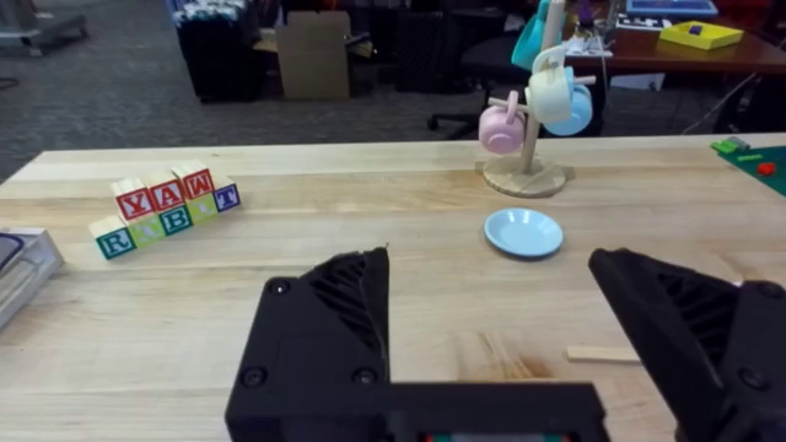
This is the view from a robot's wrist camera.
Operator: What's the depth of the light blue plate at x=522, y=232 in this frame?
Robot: I'd say 47.6 centimeters.
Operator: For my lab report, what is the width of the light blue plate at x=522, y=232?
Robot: 7.9 centimeters wide.
